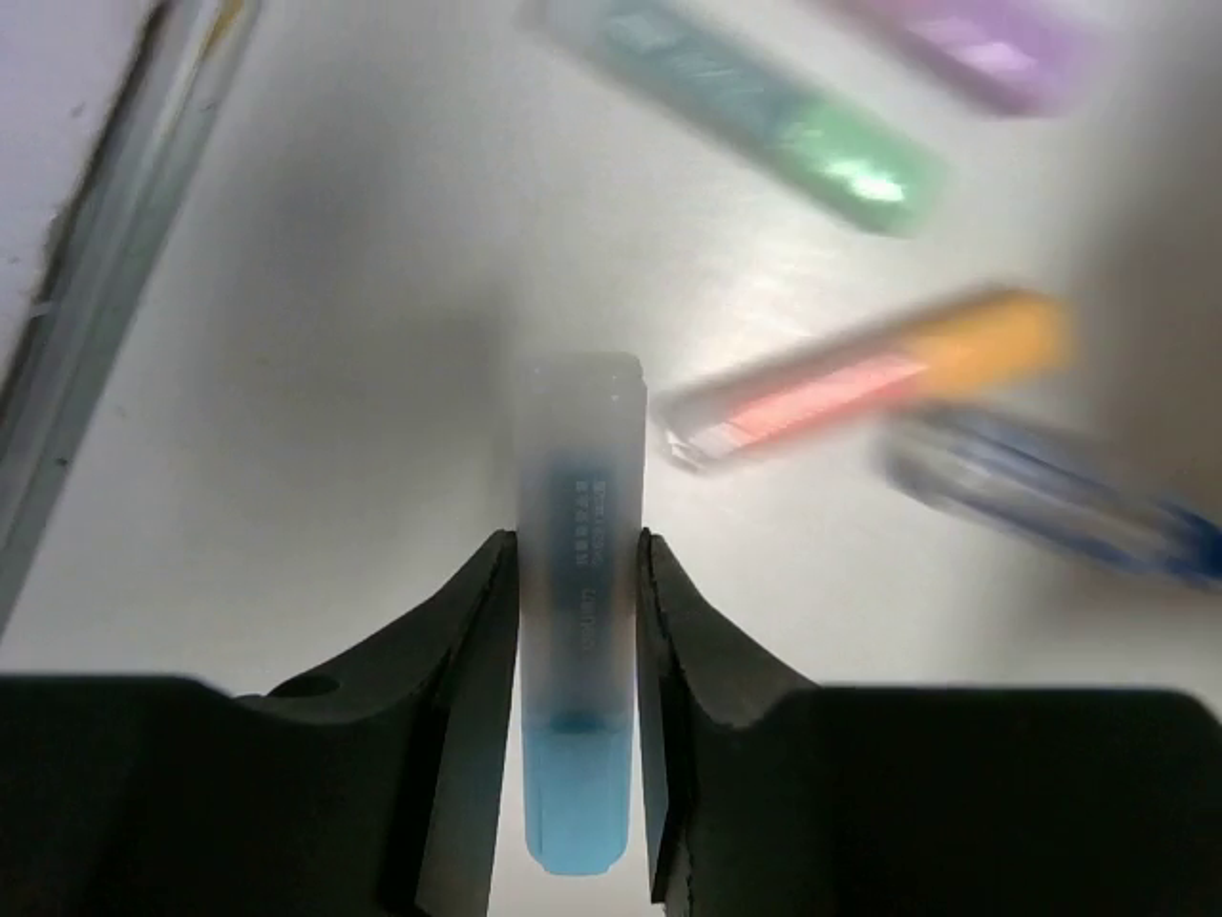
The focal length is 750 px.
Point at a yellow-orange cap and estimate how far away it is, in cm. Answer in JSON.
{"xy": [1007, 335], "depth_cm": 22.2}
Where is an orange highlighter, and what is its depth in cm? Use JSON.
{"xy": [969, 348], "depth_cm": 22.2}
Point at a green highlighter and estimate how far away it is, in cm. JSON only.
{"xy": [867, 172], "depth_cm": 20.7}
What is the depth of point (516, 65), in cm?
20.6
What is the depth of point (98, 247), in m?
0.21
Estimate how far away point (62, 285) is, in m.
0.21
